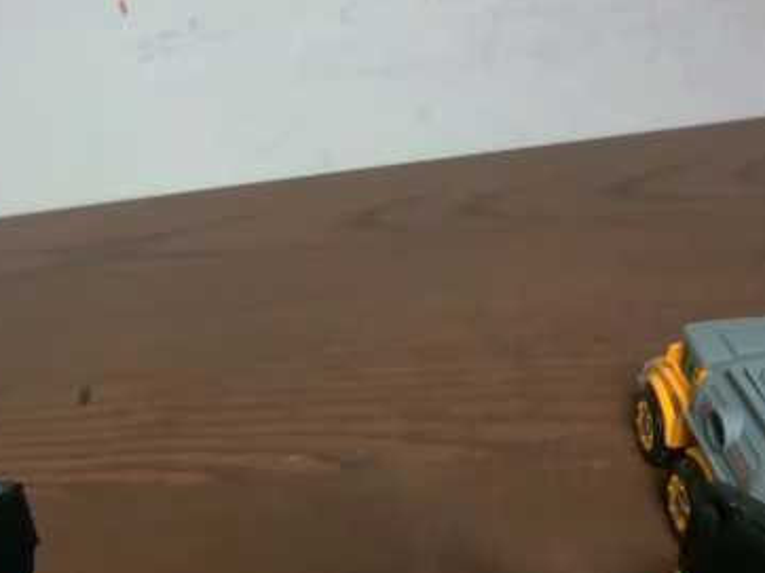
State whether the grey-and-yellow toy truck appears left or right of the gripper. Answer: Right.
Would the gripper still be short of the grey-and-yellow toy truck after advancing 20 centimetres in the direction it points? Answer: No.
